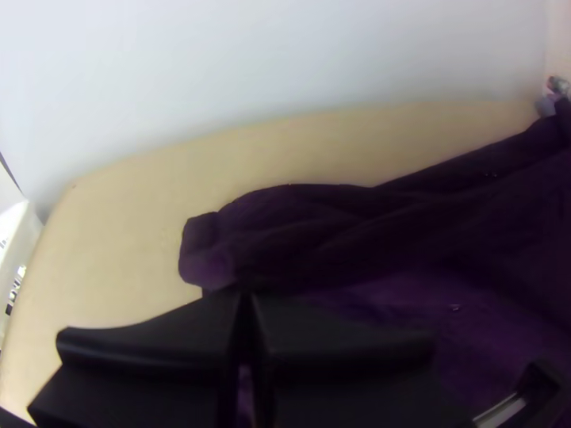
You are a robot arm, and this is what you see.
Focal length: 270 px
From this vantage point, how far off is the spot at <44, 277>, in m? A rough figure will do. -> Roughly 0.20 meters from the viewpoint.
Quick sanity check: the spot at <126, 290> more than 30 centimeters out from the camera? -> No.
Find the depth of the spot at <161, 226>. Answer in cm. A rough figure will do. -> Roughly 24 centimeters from the viewpoint.
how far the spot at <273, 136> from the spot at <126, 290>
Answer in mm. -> It comes to 241 millimeters.
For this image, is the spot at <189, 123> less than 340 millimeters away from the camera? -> No.
